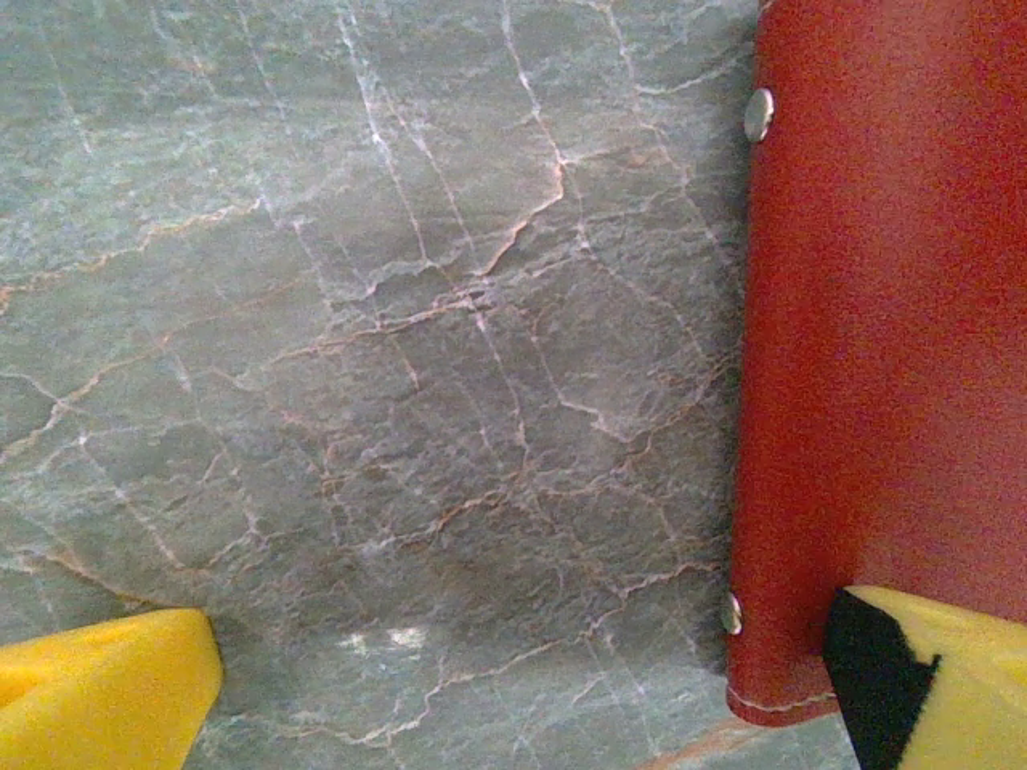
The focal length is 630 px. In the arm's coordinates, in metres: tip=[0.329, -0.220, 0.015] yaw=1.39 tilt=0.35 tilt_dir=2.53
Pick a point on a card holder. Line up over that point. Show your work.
Card holder: pixel (883, 321)
Going straight down, the gripper lands at: (509, 604)
Offset right in the image ≈ 0.051 m
Offset up in the image ≈ 0.044 m
Image right, in the arm's axes = (cos(yaw), sin(yaw)) = (cos(1.39), sin(1.39)) = (0.180, 0.984)
Image up, in the arm's axes = (-sin(yaw), cos(yaw)) = (-0.984, 0.180)
Move = offset right · image right + offset up · image up = 0.051 · (0.180, 0.984) + 0.044 · (-0.984, 0.180) = (-0.034, 0.058) m
New position = tip + move = (0.329, -0.220) + (-0.034, 0.058) = (0.295, -0.162) m
Length of the move = √((-0.034)² + 0.058²) = 0.067 m
Lined up already (within 0.02 m)? 0.067 ≥ 0.02, so no
